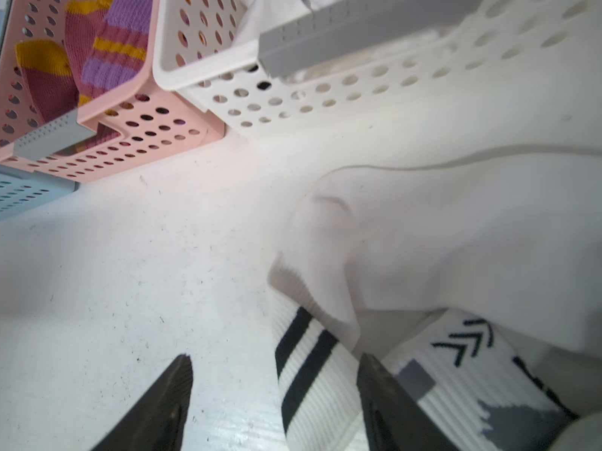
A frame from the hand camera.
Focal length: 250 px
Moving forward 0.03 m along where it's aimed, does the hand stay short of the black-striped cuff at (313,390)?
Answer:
no
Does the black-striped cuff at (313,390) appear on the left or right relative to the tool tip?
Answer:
I'm going with right.
